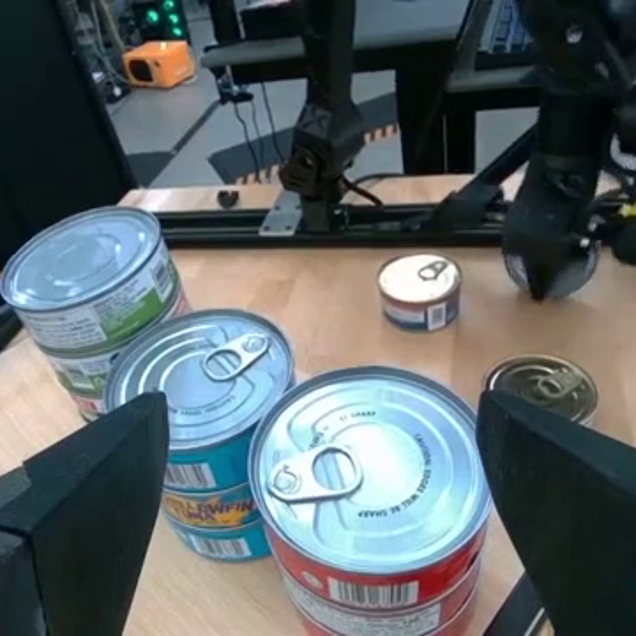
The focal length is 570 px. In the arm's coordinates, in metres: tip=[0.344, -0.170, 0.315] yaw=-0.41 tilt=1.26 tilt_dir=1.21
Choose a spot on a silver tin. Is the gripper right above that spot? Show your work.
Silver tin: pixel (366, 465)
Going straight down, the gripper lands: below the picture
Error right in the picture ≈ 0.013 m
Error up in the picture ≈ 0.055 m
Picture right, in the arm's axes = (cos(yaw), sin(yaw)) = (cos(-0.41), sin(-0.41)) = (0.917, -0.399)
Picture up, in the arm's axes = (-sin(yaw), cos(yaw)) = (0.399, 0.917)
Move = error right · picture right + error up · picture up = 0.013 · (0.917, -0.399) + 0.055 · (0.399, 0.917) = (0.034, 0.045) m
New position = tip + move = (0.344, -0.170) + (0.034, 0.045) = (0.378, -0.125) m
Length of the move = √(0.034² + 0.045²) = 0.056 m
Lined up (within 0.02 m)? 0.056 ≥ 0.02, so no
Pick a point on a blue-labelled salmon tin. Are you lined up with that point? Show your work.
Blue-labelled salmon tin: pixel (212, 355)
Going straight down, the gripper lands: below the picture
Error right in the picture ≈ -0.048 m
Error up in the picture ≈ 0.124 m
Picture right, in the arm's axes = (cos(yaw), sin(yaw)) = (cos(-0.41), sin(-0.41)) = (0.917, -0.399)
Picture up, in the arm's axes = (-sin(yaw), cos(yaw)) = (0.399, 0.917)
Move = error right · picture right + error up · picture up = -0.048 · (0.917, -0.399) + 0.124 · (0.399, 0.917) = (0.005, 0.133) m
New position = tip + move = (0.344, -0.170) + (0.005, 0.133) = (0.349, -0.037) m
Length of the move = √(0.005² + 0.133²) = 0.133 m
Lined up (within 0.02 m)? 0.133 ≥ 0.02, so no
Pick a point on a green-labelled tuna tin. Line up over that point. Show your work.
Green-labelled tuna tin: pixel (90, 280)
Going straight down, the gripper lands: below the picture
Error right in the picture ≈ -0.103 m
Error up in the picture ≈ 0.152 m
Picture right, in the arm's axes = (cos(yaw), sin(yaw)) = (cos(-0.41), sin(-0.41)) = (0.917, -0.399)
Picture up, in the arm's axes = (-sin(yaw), cos(yaw)) = (0.399, 0.917)
Move = error right · picture right + error up · picture up = -0.103 · (0.917, -0.399) + 0.152 · (0.399, 0.917) = (-0.034, 0.180) m
New position = tip + move = (0.344, -0.170) + (-0.034, 0.180) = (0.310, 0.010) m
Length of the move = √((-0.034)² + 0.180²) = 0.183 m
Lined up before the move (within 0.02 m)? 0.183 ≥ 0.02, so no
